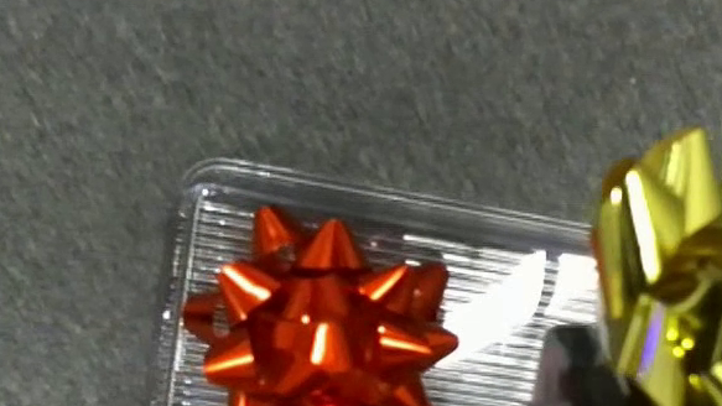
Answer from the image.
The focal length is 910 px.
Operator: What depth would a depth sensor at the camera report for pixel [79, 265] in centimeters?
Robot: 25.2 cm
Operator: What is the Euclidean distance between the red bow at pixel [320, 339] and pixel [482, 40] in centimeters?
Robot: 9.1 cm
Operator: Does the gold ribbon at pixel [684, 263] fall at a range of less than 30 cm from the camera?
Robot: Yes
